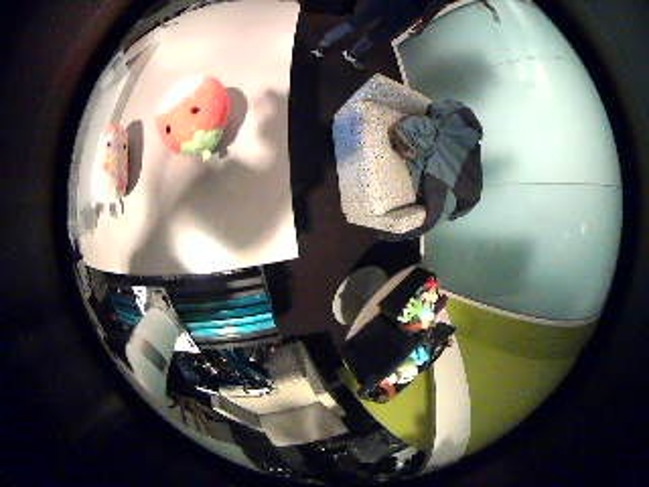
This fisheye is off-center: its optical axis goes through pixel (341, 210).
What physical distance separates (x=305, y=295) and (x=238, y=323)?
92.4 centimetres

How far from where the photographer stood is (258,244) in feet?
0.801

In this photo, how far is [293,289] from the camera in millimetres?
1020

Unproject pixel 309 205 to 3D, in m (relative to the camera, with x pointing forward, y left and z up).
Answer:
(1.076, 0.244, 0.013)

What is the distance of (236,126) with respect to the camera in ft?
0.705

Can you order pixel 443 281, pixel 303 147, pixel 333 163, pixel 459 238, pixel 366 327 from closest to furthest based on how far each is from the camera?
pixel 366 327 < pixel 303 147 < pixel 333 163 < pixel 459 238 < pixel 443 281

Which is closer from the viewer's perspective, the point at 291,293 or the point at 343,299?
the point at 291,293

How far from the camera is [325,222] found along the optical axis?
3.742 feet

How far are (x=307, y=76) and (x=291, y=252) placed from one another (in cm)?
146.3

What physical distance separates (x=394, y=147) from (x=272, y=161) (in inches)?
30.50

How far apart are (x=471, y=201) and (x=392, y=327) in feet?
2.938

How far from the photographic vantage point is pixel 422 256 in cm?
188.7

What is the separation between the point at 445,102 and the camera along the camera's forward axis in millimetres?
770

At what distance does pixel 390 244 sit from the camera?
1.495 metres

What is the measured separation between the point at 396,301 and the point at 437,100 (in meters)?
2.038

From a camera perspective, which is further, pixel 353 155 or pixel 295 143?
pixel 295 143

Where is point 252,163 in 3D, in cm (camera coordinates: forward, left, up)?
(23.5, 15.8, 7.7)

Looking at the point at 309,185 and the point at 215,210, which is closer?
the point at 215,210

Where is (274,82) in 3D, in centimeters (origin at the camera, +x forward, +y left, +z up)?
(23.9, 14.1, 25.9)

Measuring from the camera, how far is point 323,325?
114.8 centimetres

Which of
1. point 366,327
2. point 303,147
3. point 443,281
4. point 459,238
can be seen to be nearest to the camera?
point 366,327

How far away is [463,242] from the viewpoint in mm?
1421

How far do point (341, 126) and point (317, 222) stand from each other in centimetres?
69.4
